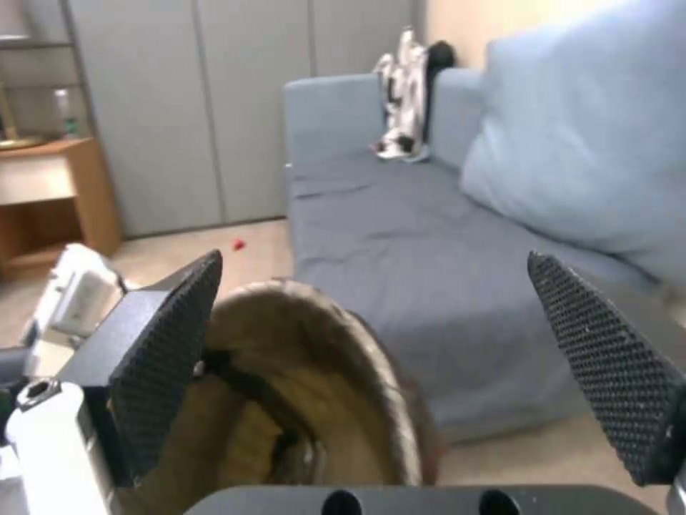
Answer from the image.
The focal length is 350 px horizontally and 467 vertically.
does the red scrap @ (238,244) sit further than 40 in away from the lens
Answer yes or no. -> Yes
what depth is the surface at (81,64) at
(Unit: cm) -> The surface at (81,64) sits about 160.9 cm away.
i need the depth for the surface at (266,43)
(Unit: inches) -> Around 67.2 in.
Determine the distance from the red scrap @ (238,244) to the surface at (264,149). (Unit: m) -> About 0.410 m apart.
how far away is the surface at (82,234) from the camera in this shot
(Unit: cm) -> That's 176.9 cm.
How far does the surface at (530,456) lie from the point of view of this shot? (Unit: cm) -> About 74.4 cm from the camera.
